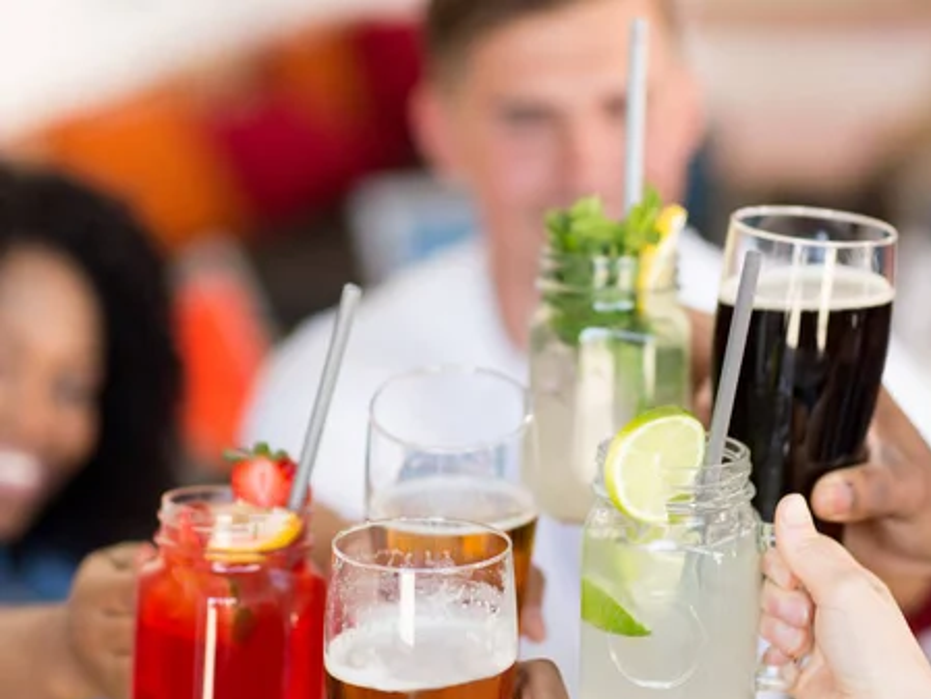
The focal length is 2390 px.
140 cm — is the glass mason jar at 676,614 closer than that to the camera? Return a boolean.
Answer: true
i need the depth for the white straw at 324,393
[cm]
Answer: 101.2 cm
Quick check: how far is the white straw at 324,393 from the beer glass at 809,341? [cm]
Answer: 21.6 cm
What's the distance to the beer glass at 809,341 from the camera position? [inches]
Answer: 41.8 in
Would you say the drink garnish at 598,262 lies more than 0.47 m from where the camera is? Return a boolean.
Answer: true
